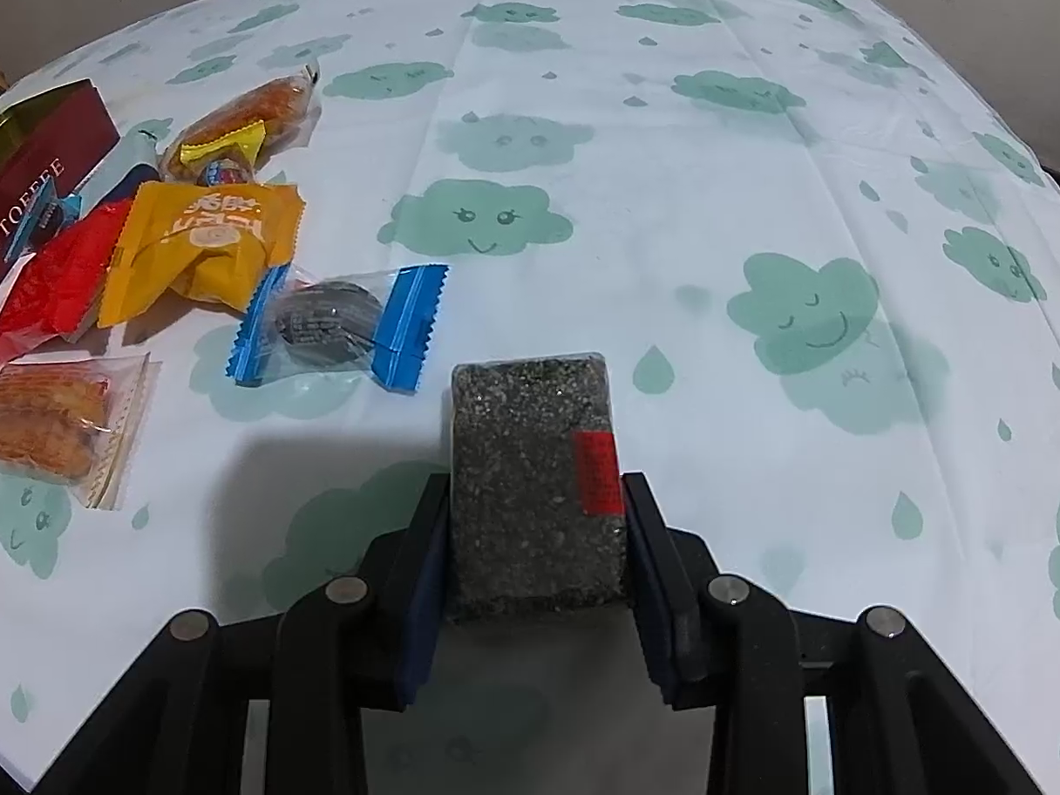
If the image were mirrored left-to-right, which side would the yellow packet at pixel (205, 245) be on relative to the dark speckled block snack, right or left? right
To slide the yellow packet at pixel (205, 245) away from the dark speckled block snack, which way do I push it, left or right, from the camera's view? left
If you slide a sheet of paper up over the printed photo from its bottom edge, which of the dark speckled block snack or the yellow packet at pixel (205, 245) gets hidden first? the dark speckled block snack
